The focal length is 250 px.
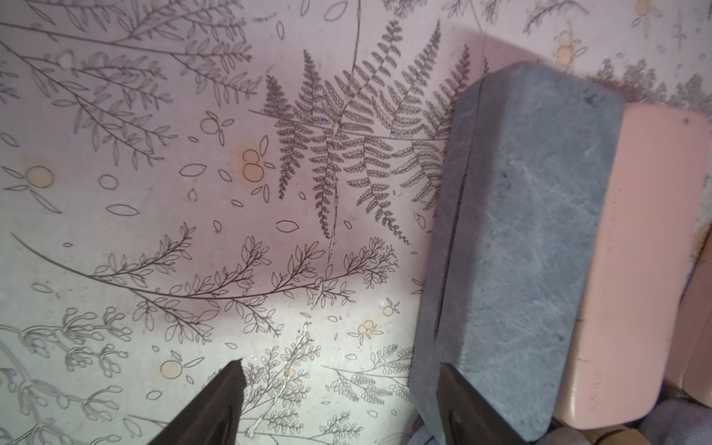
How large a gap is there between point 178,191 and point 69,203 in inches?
1.55

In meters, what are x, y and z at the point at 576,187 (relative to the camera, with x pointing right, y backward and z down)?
(0.101, -0.110, -0.017)

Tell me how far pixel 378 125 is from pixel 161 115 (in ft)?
0.305

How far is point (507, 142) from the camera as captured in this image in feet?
0.324

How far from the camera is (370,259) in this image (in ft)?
0.425

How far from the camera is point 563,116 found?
103 mm

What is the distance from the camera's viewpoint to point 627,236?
124mm

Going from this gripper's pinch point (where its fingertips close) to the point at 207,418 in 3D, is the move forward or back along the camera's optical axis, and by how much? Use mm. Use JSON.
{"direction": "back", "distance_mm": 26}

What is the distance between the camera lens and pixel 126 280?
4.22 inches

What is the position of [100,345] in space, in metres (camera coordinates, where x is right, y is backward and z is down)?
(-0.108, -0.108, 0.047)

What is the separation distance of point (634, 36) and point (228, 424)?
0.272 m

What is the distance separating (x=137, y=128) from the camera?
0.101m

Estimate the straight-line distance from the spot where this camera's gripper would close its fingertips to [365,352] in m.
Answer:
0.044

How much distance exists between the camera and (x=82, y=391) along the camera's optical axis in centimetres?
10.9

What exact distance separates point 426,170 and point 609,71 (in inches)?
4.97

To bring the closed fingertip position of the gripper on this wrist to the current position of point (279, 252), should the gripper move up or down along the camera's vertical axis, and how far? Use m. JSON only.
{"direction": "up", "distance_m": 0.040}

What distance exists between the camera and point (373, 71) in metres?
0.117

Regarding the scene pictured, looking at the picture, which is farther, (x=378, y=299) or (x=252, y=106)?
(x=378, y=299)

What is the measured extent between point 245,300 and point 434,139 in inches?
4.74

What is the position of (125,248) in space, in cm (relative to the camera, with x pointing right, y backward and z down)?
(-9.4, -10.6, 0.7)

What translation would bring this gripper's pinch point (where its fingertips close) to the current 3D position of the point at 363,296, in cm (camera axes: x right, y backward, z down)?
(0.8, -3.6, -1.7)

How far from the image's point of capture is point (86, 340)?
0.107 metres

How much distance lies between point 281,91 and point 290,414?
5.90 inches
